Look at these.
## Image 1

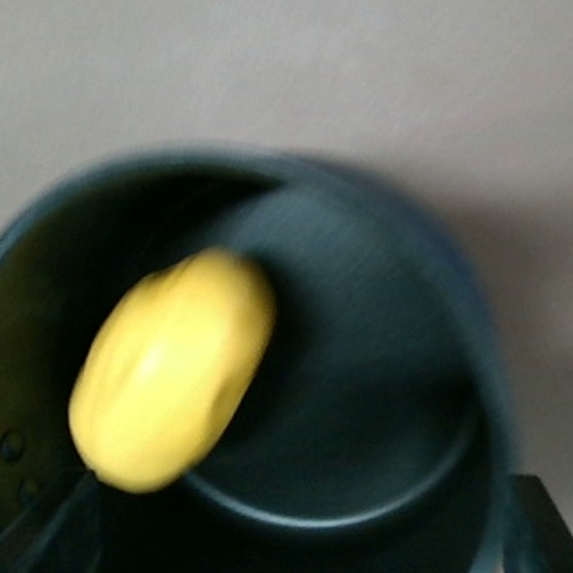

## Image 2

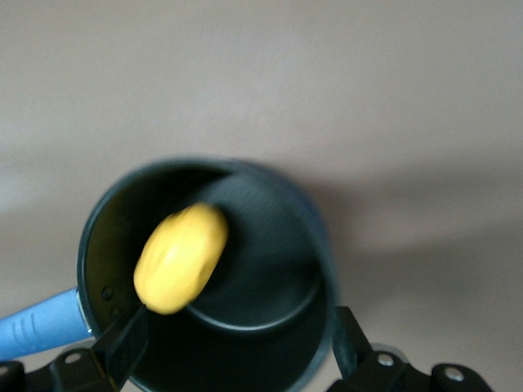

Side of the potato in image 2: left.
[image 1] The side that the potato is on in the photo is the left.
